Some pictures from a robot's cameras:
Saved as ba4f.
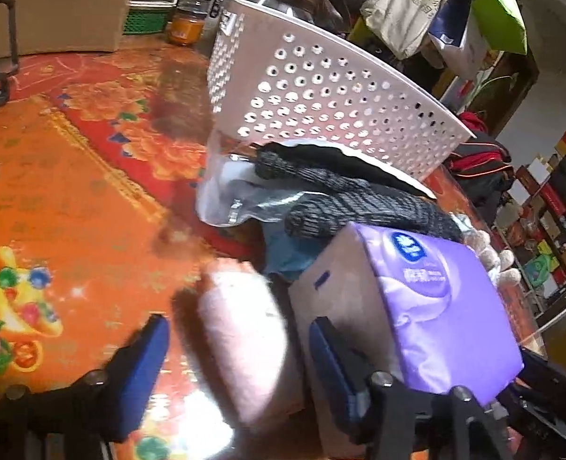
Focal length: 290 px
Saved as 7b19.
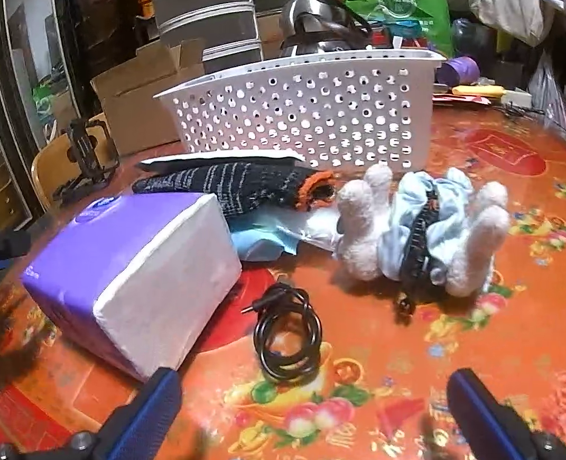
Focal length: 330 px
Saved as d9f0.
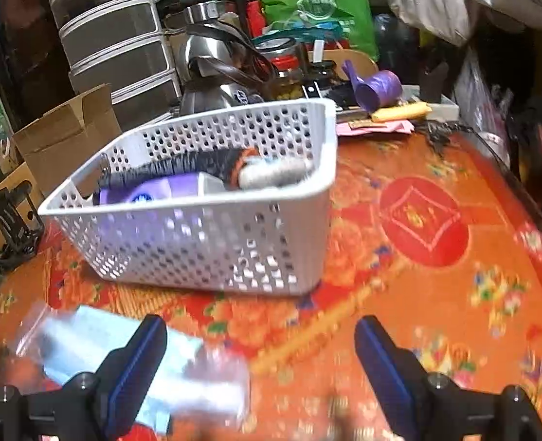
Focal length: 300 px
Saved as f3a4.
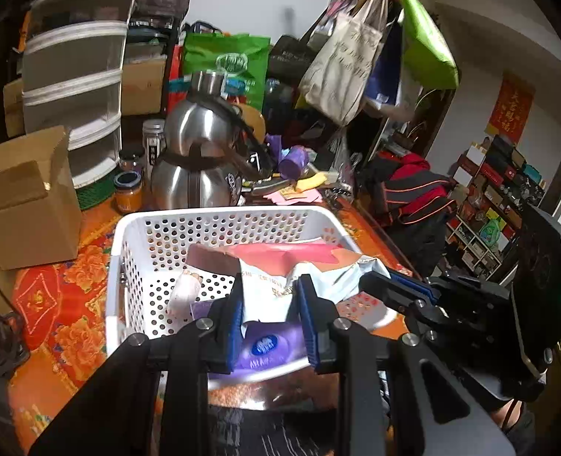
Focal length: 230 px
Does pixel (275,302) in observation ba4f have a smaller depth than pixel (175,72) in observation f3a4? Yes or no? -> yes
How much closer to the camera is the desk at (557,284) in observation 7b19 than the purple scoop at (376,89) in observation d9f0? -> 34.6 centimeters
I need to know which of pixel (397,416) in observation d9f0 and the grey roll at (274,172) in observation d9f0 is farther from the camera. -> the grey roll at (274,172) in observation d9f0
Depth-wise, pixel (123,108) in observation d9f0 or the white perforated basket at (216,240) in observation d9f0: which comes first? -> the white perforated basket at (216,240) in observation d9f0
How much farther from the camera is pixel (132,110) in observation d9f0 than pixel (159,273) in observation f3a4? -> 27.3 centimeters
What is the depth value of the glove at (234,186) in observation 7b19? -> 22.2 centimeters
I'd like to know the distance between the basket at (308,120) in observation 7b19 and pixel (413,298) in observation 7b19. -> 19.9 centimeters
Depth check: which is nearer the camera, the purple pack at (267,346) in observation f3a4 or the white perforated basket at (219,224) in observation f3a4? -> the purple pack
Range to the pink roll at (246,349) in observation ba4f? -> 10.8 centimeters
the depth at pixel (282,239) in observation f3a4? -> 37.8 centimeters
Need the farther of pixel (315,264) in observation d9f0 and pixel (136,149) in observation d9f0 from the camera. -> pixel (136,149) in observation d9f0
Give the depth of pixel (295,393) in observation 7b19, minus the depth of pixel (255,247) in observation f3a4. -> -2.6 centimeters
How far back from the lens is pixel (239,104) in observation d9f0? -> 42.8 centimeters
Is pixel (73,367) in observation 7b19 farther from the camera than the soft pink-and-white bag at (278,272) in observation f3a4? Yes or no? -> yes
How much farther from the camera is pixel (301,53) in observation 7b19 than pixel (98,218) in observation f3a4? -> 14.9 centimeters
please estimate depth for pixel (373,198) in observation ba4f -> 15.7 centimeters
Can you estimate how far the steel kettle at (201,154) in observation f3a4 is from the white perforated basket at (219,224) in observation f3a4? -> 10.7 centimeters
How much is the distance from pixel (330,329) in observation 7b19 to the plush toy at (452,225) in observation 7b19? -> 9.2 centimeters
